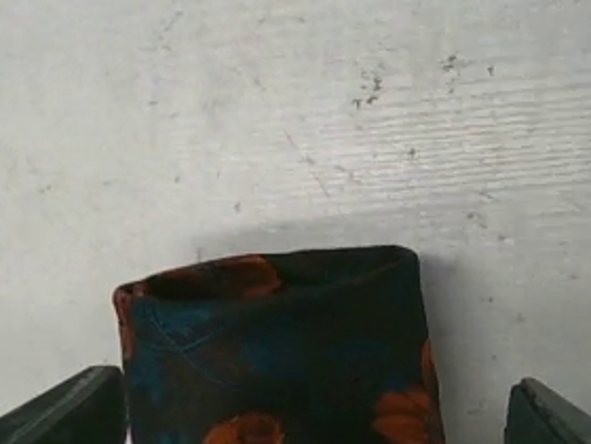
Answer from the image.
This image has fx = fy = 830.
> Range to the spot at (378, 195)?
25.7 cm
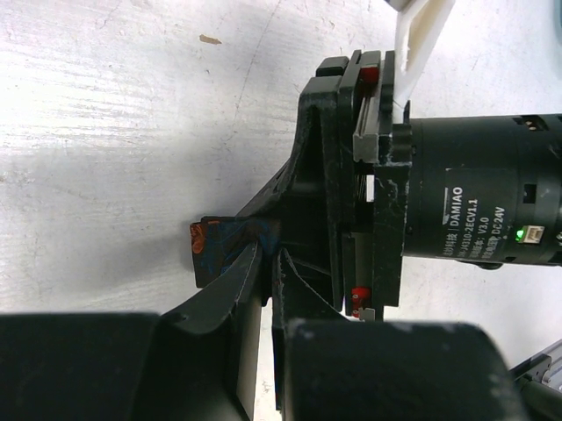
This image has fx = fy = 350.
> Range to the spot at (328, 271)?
15.4 cm
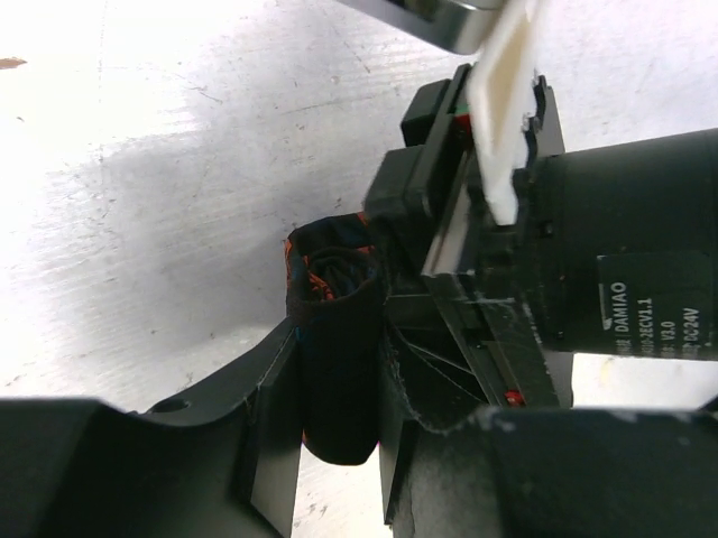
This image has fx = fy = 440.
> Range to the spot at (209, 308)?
18.6 cm
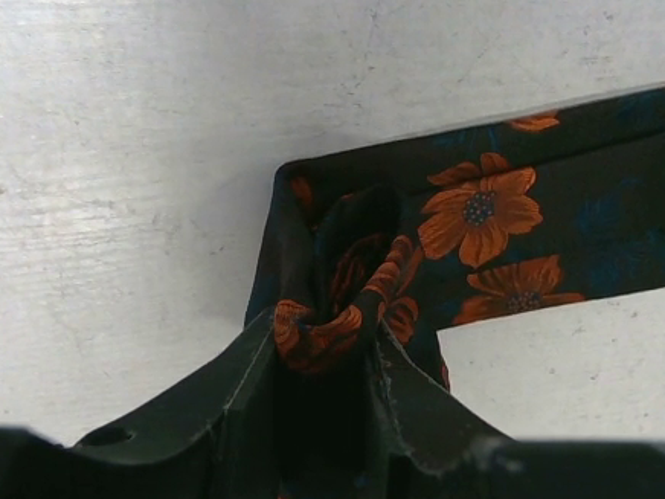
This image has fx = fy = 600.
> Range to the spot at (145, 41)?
17.0 cm
